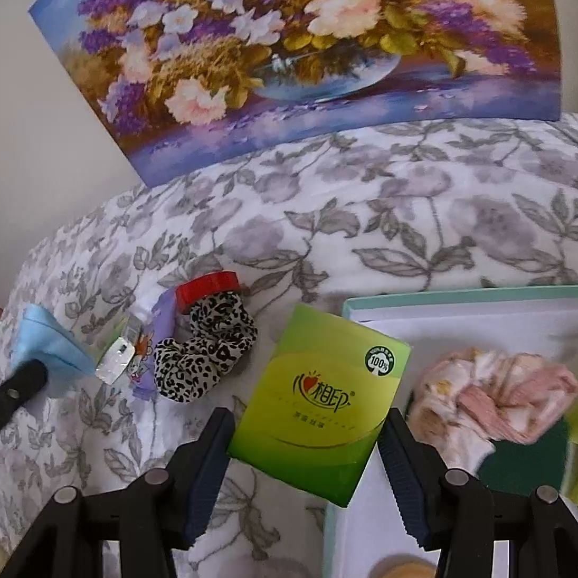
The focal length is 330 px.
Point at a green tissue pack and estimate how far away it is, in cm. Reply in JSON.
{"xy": [322, 380], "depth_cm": 10.9}
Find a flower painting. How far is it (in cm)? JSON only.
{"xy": [296, 63], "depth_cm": 26.3}
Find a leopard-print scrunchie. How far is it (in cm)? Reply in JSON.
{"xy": [206, 348], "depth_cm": 23.1}
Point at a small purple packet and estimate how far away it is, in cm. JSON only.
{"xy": [142, 359], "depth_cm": 24.2}
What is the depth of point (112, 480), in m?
0.24
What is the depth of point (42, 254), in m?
0.54
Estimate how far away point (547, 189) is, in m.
0.21
